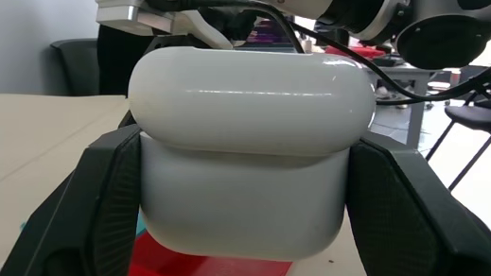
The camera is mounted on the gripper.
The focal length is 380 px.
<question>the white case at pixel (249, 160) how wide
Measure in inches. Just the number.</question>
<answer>1.9</answer>
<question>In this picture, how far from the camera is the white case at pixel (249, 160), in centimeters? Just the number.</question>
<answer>8.5</answer>
